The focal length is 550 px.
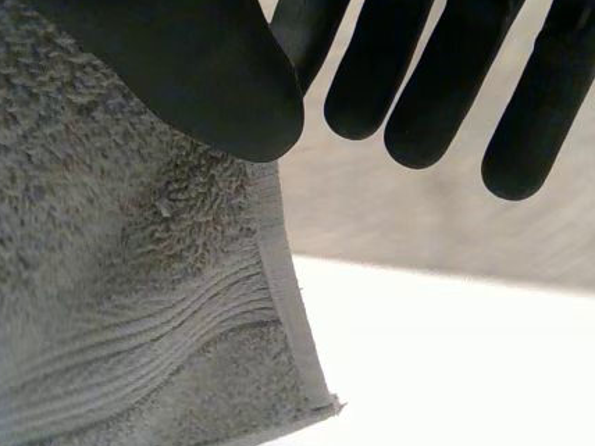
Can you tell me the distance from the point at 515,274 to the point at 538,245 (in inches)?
1.72

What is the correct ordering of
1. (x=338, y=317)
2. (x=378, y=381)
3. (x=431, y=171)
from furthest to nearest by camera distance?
1. (x=431, y=171)
2. (x=338, y=317)
3. (x=378, y=381)

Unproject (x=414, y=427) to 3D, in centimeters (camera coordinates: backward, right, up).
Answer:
(-34.8, 7.4, -12.8)

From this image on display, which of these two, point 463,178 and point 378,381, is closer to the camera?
point 378,381

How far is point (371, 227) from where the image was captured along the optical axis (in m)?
0.679

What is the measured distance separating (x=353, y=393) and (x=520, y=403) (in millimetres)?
114

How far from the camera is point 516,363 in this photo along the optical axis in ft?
1.395

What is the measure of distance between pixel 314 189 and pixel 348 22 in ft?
0.694

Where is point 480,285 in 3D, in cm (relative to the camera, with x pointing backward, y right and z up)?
(-60.8, 20.6, -7.0)

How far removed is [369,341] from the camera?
0.471 meters

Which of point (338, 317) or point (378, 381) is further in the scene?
point (338, 317)

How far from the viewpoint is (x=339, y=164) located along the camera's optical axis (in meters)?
0.683

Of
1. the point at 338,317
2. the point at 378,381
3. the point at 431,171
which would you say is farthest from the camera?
the point at 431,171

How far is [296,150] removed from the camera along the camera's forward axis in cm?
70.8

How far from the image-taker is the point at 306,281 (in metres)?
0.634

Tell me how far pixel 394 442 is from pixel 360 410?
0.039 m

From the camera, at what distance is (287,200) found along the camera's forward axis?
2.402 ft

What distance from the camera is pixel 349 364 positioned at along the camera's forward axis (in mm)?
430

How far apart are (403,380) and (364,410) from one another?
0.050 meters

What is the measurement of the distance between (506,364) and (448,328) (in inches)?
3.07

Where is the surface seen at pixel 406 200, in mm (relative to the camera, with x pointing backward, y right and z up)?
(-649, 131, 27)

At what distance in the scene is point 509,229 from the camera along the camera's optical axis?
0.596 meters
